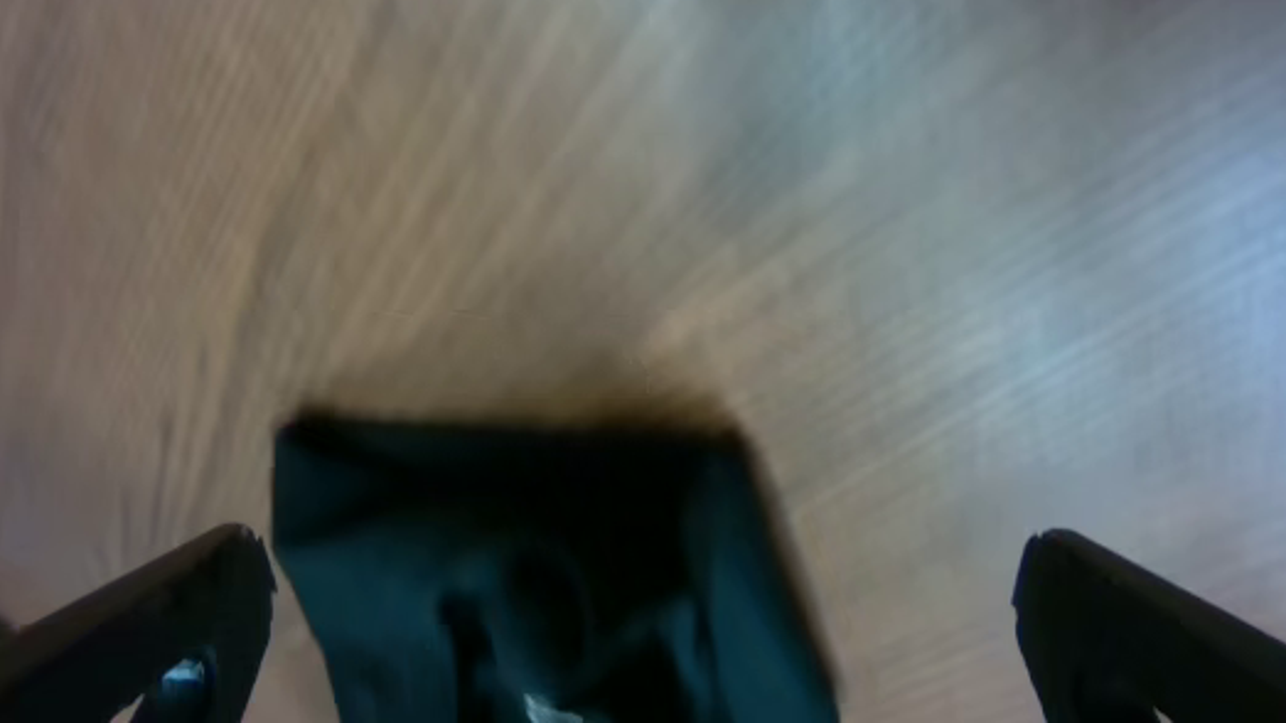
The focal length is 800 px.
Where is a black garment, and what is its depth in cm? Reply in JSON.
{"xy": [537, 571], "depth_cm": 27.3}
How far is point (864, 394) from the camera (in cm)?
24.2
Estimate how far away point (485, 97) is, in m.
0.225
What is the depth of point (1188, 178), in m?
0.180
